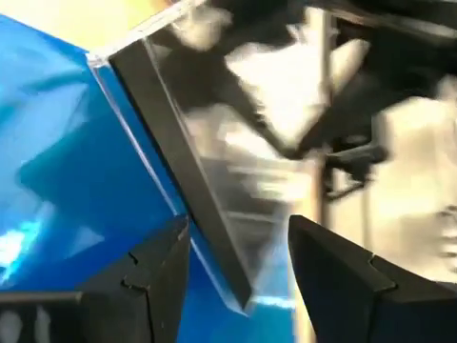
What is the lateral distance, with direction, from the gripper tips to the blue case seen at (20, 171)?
It's 9.2 centimeters left.
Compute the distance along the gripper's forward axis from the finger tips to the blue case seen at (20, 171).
2.5 centimeters from the fingertips.
